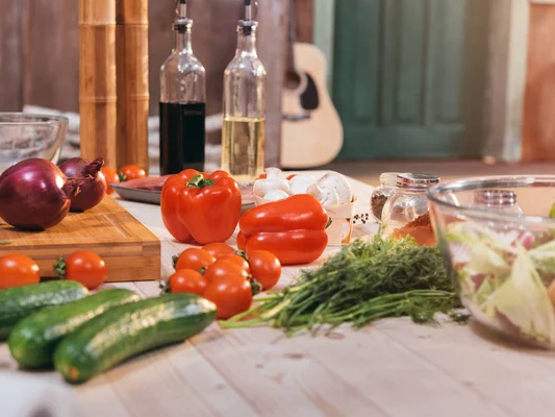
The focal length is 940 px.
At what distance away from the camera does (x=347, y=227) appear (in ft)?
4.96

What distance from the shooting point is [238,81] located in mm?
1966

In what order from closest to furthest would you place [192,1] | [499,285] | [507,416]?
[507,416], [499,285], [192,1]

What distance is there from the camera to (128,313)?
90 centimetres

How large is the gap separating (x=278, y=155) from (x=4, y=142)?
1.57 meters

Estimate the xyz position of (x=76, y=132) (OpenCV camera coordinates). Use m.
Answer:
(-0.67, -0.25, 3.13)

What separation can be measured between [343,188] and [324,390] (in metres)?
0.66

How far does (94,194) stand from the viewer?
4.89 ft

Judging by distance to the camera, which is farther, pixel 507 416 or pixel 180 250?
pixel 180 250

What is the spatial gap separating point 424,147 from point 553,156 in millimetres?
990

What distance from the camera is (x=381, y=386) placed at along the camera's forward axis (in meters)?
0.87

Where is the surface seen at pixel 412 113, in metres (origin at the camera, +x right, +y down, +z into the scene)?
(0.94, -0.66, 6.52)

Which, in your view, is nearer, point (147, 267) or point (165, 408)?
point (165, 408)

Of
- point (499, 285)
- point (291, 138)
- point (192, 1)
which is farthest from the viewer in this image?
point (291, 138)

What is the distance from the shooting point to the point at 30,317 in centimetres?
89

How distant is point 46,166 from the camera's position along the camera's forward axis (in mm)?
1325

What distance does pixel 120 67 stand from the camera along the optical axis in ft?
7.21

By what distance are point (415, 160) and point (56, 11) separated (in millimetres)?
3880

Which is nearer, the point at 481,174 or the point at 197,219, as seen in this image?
the point at 197,219

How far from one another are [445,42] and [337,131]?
140 cm

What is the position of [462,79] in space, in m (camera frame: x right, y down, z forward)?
(1.30, -0.90, 6.61)

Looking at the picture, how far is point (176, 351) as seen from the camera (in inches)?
37.6

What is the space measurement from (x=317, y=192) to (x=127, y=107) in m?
0.86
